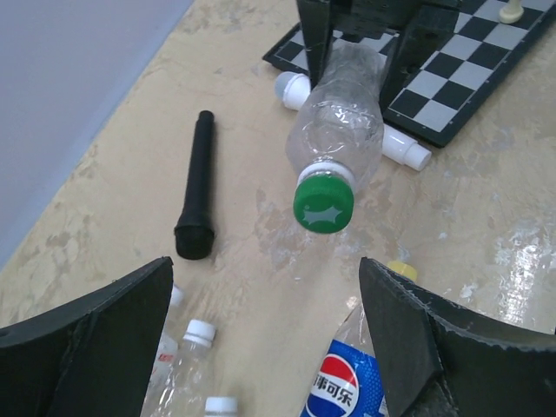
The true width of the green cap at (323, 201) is 2.8 cm.
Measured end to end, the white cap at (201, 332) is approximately 3.0 cm.
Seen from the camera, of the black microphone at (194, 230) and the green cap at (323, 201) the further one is the black microphone.
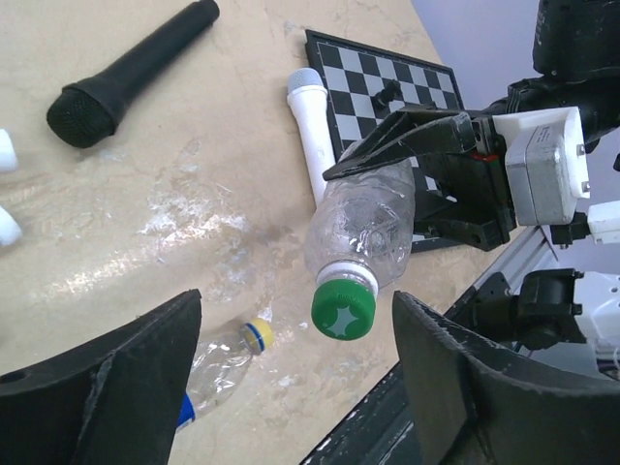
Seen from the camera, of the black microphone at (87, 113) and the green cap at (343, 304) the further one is the black microphone.
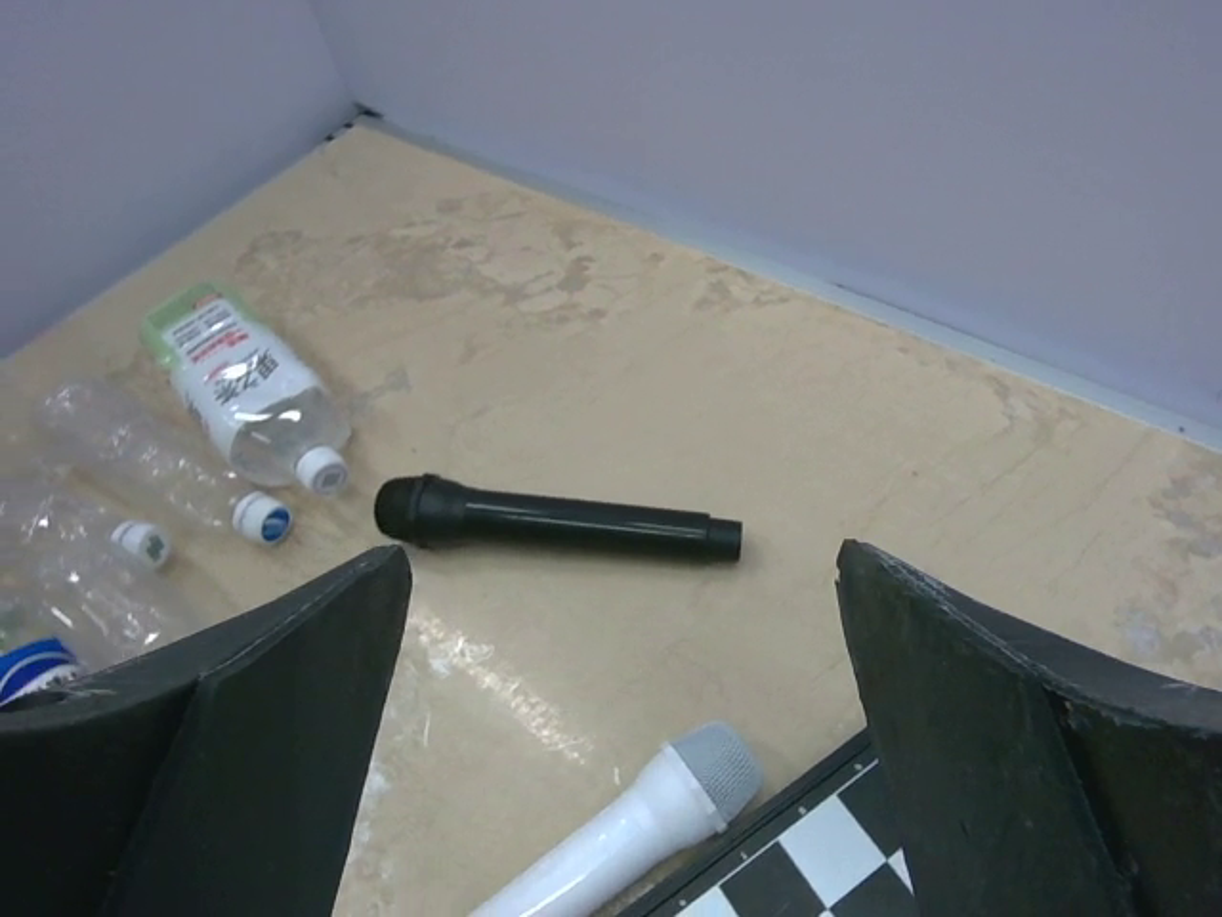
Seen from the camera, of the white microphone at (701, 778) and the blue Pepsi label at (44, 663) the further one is the blue Pepsi label.
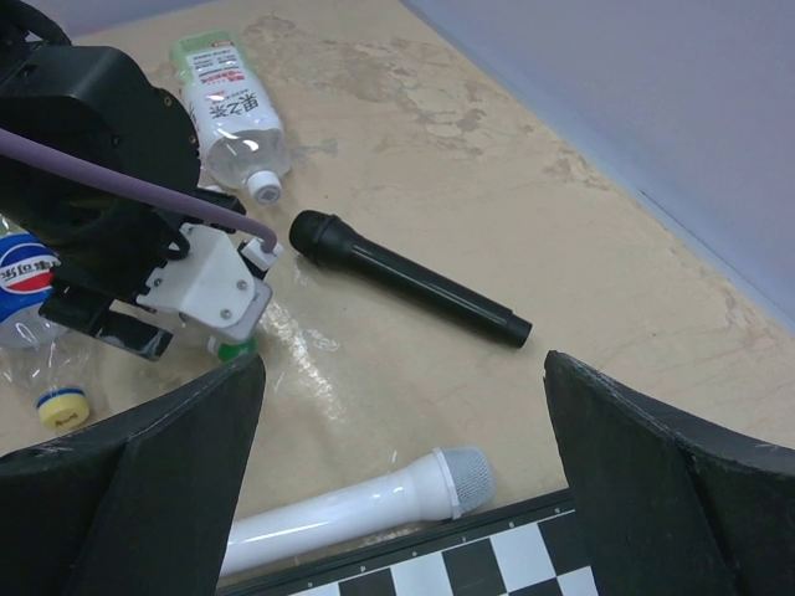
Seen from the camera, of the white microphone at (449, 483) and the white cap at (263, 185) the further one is the white cap.
